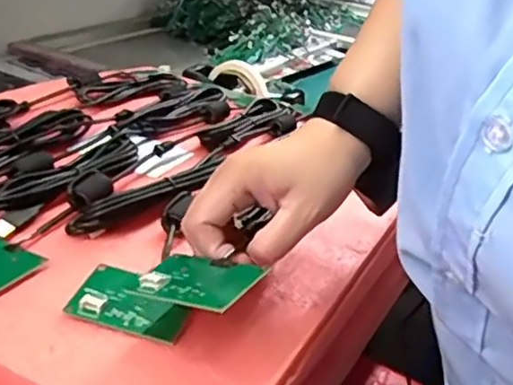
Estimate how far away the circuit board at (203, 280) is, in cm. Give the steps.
Endpoints: (125, 274), (246, 292)
Physical size ≈ 6.9 cm
Apparent size = √((246 − 125)² + (292 − 274)²) = 122 px
Focal length ≈ 630 px
Distance from the camera = focal length × physical size / apparent size = 630 × 6.9 / 122 = 35.6 cm
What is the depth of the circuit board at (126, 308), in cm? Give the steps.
Endpoints: (79, 287), (185, 319)
Physical size ≈ 6.9 cm
Apparent size = √((185 − 79)² + (319 − 287)²) = 111 px
Distance from the camera = focal length × physical size / apparent size = 630 × 6.9 / 111 = 39.2 cm
